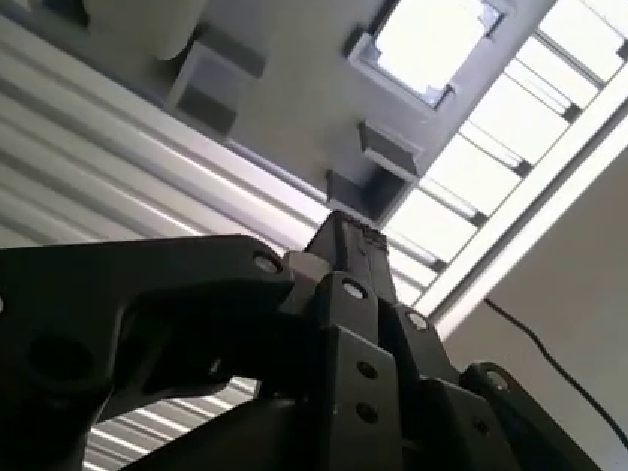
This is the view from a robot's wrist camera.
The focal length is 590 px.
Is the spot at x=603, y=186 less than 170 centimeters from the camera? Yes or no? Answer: Yes.
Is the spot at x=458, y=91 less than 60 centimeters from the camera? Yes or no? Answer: Yes.
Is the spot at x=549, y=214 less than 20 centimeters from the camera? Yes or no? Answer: No.
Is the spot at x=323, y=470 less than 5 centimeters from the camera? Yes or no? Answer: No.
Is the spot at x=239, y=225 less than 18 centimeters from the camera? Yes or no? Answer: No.
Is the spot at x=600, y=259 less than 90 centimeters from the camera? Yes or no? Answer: No.
